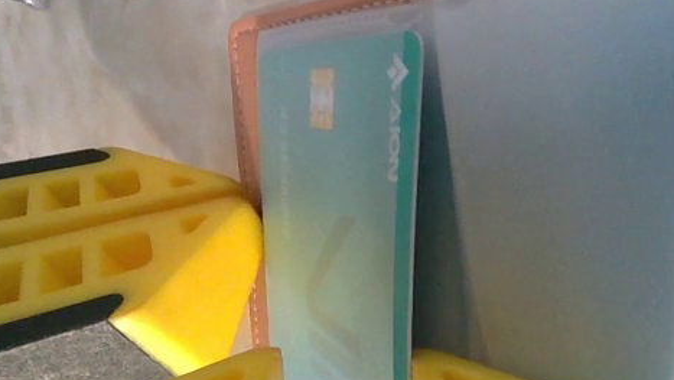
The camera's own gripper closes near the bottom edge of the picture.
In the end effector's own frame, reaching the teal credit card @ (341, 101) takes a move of 0 millimeters left, 40 millimeters up and 21 millimeters forward.
